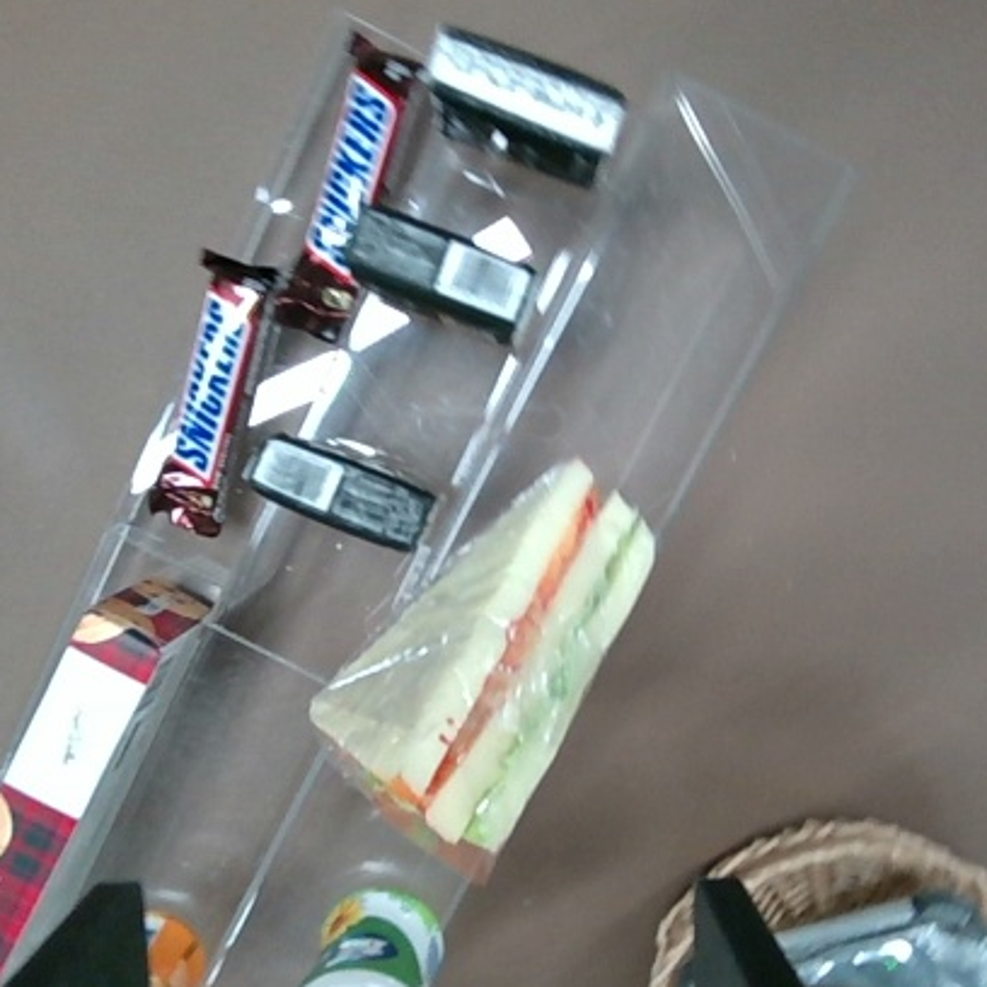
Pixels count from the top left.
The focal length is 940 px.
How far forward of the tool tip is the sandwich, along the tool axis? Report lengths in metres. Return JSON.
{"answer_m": 0.125}
